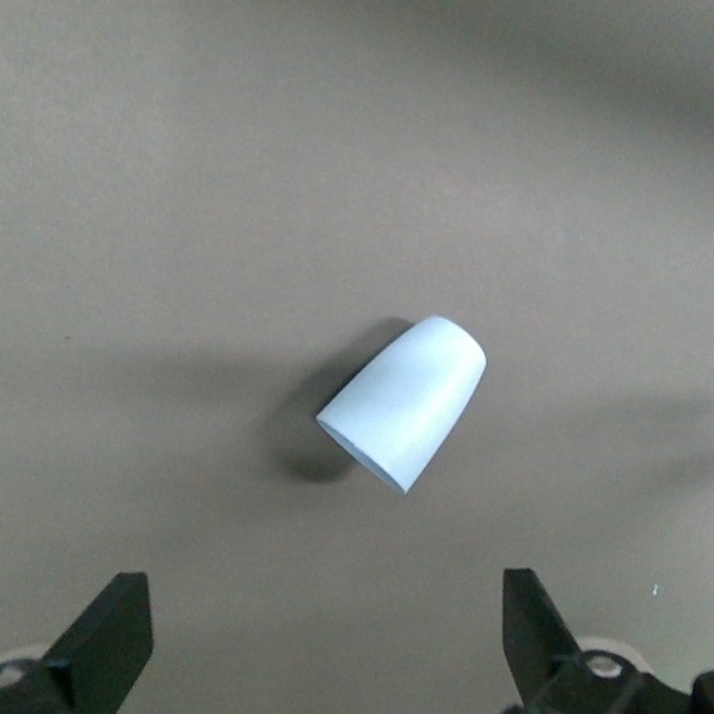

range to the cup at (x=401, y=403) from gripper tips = 21.7cm
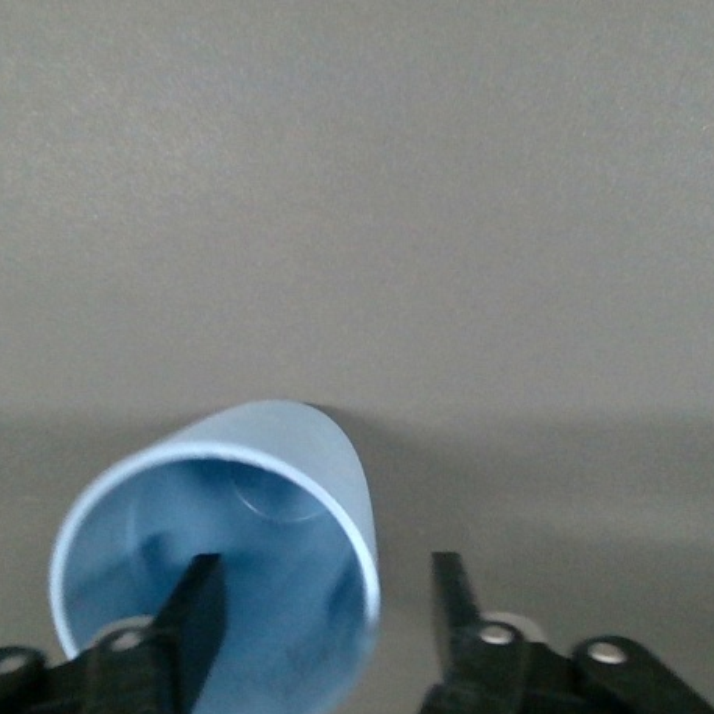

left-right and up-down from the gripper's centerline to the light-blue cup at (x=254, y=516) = Left: 3.3cm / up: 0.3cm
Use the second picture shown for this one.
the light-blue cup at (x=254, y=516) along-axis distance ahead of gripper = 7.2cm
